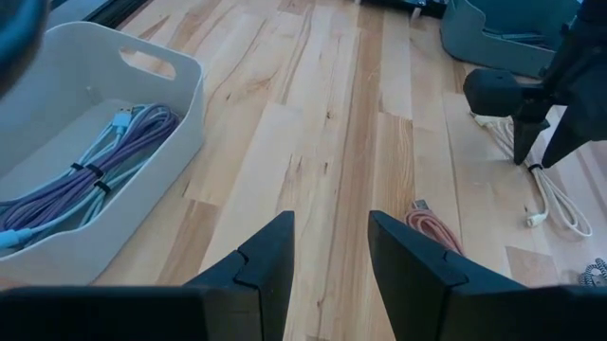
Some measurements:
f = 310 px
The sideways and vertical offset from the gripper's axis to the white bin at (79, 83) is 23.1 cm left and 3.7 cm up.
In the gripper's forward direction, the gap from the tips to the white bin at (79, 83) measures 21.0 cm.
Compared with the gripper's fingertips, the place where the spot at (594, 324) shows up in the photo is lower.
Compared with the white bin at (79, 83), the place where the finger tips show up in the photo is lower.
